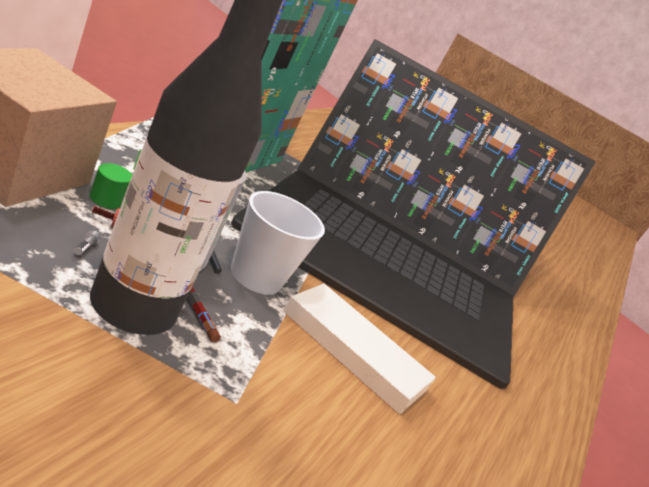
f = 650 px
* **Distance (the box at (15, 122), the pencil at (203, 317)):** 230 mm
* **more remote of point (323, 253) and the pencil at (203, 317):** point (323, 253)
* **depth at the cylinder at (110, 186):** 635 mm
* **viewer distance to the bolt at (88, 242):** 572 mm
* **farther one between point (132, 292) and point (144, 128):** point (144, 128)
* **estimated depth of the box at (15, 122):** 542 mm
